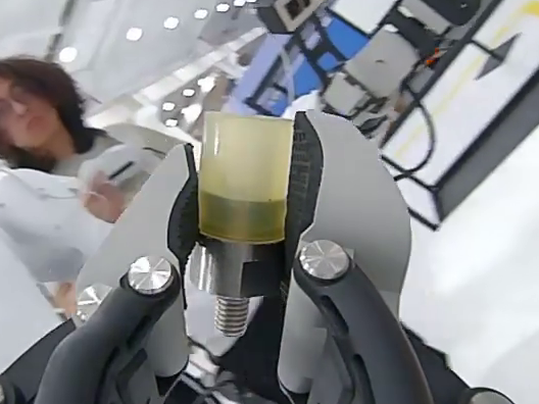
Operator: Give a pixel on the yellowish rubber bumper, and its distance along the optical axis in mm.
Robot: (x=242, y=186), 115 mm
